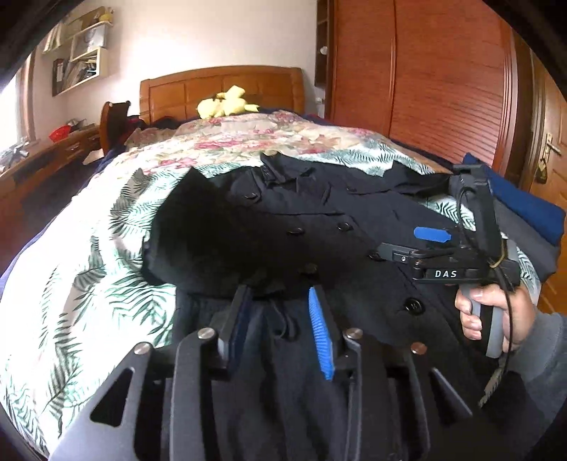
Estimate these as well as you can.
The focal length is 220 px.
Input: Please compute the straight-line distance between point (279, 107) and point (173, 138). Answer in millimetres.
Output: Around 1017 millimetres
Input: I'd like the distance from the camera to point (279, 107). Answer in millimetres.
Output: Around 1684 millimetres
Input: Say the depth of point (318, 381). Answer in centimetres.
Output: Around 13.7 centimetres
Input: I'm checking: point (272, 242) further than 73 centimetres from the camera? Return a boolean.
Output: False
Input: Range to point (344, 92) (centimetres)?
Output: Around 129.9 centimetres
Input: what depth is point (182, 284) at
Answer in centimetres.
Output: Around 18.9 centimetres
